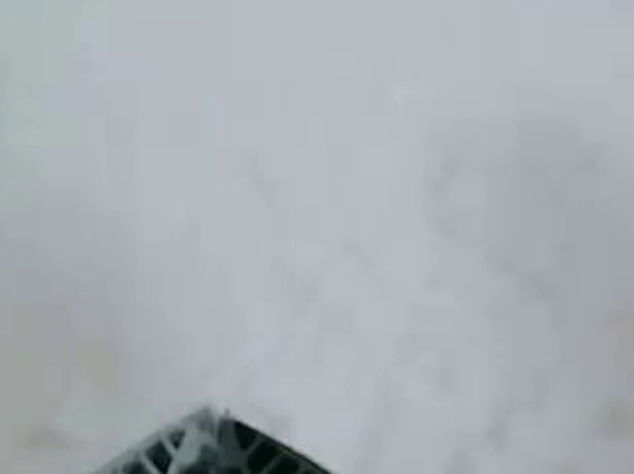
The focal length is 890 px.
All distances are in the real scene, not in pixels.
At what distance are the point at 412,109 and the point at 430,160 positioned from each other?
0.042 ft

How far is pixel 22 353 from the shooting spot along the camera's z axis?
181 mm

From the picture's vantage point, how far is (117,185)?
193 millimetres

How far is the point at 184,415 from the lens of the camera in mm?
176

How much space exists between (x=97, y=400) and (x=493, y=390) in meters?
0.080

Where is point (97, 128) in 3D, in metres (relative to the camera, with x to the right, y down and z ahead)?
(-0.049, -0.024, 0.197)

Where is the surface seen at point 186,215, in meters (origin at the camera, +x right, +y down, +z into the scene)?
(-0.028, -0.005, 0.192)

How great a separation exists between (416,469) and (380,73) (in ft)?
0.285

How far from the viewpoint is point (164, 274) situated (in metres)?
0.187

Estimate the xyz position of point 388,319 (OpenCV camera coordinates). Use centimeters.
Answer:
(1.5, 1.7, 18.7)

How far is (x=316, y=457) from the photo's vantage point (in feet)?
0.583

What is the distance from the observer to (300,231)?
192mm

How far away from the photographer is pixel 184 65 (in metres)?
0.202

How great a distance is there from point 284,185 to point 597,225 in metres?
0.067

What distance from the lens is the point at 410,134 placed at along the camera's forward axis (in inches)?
7.88

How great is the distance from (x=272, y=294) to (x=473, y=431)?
4.9 cm

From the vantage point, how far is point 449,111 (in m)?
0.202
